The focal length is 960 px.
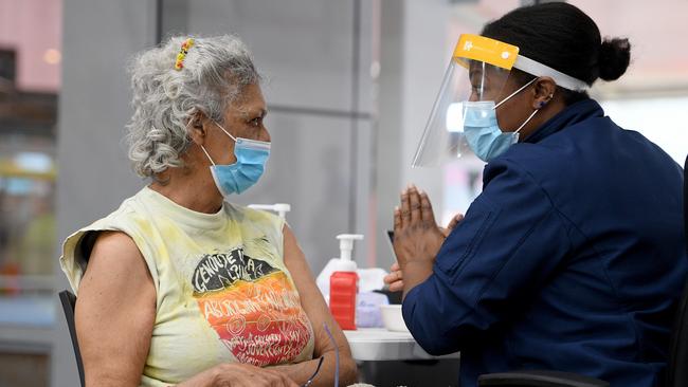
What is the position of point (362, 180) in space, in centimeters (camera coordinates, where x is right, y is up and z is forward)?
(10, 7, 530)

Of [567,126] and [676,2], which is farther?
[676,2]

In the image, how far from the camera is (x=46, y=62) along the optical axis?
5824 mm

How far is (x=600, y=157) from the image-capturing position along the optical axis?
1.88 metres

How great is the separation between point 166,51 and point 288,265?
57 cm

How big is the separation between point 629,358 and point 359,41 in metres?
3.60

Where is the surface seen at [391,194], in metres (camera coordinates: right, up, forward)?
(0.28, 0.00, 5.61)

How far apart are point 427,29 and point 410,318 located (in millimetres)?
3872

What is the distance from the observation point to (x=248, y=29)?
4.73m

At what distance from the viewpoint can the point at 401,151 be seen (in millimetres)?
5652

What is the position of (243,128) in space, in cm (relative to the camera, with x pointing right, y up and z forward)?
(-23, 15, 216)

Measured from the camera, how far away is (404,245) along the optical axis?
2125mm

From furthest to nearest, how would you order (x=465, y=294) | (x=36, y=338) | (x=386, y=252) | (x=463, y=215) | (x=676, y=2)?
(x=36, y=338)
(x=386, y=252)
(x=676, y=2)
(x=463, y=215)
(x=465, y=294)

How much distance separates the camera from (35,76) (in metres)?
5.88

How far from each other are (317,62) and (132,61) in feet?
9.24

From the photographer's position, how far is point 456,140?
7.60ft

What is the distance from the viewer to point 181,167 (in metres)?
2.10

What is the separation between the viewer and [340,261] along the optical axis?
7.88 ft

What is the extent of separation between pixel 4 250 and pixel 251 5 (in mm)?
2640

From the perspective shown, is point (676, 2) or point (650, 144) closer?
point (650, 144)

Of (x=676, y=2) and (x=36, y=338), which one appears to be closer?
(x=676, y=2)

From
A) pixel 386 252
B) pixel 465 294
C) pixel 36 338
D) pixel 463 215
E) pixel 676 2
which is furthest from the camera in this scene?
pixel 36 338

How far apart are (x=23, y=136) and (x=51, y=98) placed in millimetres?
406
